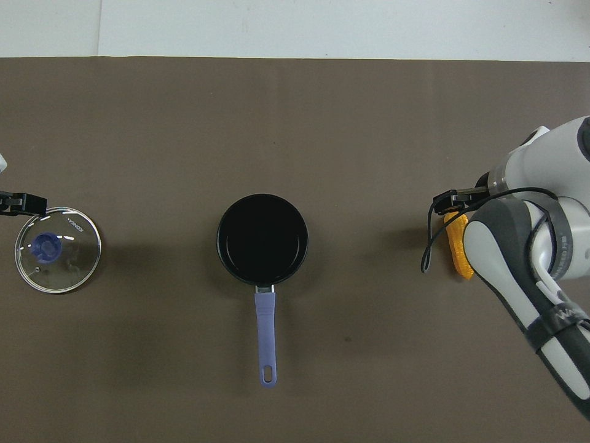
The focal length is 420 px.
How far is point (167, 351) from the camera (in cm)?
84.5
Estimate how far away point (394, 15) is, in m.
0.961
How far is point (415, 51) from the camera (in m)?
0.940
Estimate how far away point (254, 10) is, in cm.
95.3
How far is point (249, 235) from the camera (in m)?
0.879
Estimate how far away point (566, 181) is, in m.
0.460
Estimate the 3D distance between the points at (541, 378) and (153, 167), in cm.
90.1
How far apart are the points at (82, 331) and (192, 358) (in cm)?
22.4
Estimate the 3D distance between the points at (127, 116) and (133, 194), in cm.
16.8
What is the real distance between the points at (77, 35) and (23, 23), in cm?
12.4
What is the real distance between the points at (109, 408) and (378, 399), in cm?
52.9
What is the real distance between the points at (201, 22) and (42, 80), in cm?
37.0
